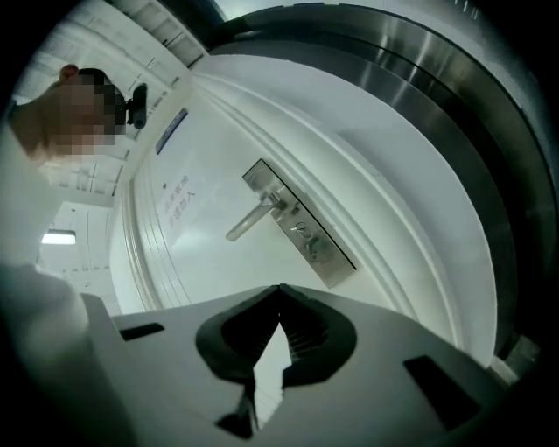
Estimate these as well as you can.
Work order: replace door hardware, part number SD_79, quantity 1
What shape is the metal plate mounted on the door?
A long rectangle
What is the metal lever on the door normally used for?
Opening the door
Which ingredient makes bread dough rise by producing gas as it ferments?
Yeast
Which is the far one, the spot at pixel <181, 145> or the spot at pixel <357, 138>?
The spot at pixel <181, 145>
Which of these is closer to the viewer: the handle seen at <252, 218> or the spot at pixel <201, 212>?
The handle seen at <252, 218>
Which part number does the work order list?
SD_79
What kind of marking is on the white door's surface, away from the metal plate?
There are faint reddish or pink written characters on it.
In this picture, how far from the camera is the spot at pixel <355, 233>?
20.7 cm
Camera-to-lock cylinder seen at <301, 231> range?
26.3 cm
